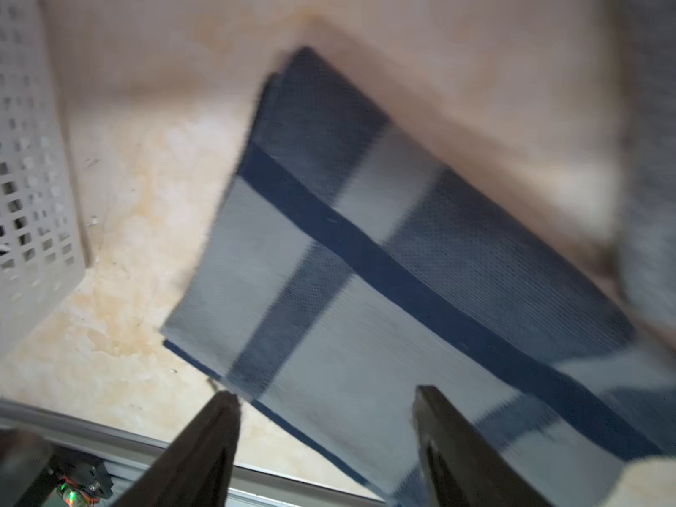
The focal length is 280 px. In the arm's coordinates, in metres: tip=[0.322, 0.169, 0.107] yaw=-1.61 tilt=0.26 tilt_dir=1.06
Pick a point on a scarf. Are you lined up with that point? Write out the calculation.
Scarf: pixel (353, 285)
Spot straight below the gripper: (352, 292)
Gap right in the picture ≈ 0.001 m
Gap up in the picture ≈ 0.005 m
Picture right, in the arm's axes = (cos(yaw), sin(yaw)) = (cos(-1.61), sin(-1.61)) = (-0.039, -0.999)
Picture up, in the arm's axes = (-sin(yaw), cos(yaw)) = (0.999, -0.039)
Move = gap right × picture right + gap up × picture up = 0.001 × (-0.039, -0.999) + 0.005 × (0.999, -0.039) = (0.005, -0.001) m
Goal = tip + move = (0.322, 0.169) + (0.005, -0.001) = (0.327, 0.168) m
Distance to move = √(0.005² + (-0.001)²) = 0.005 m
Lined up (within 0.02 m)? 0.005 < 0.02, so yes
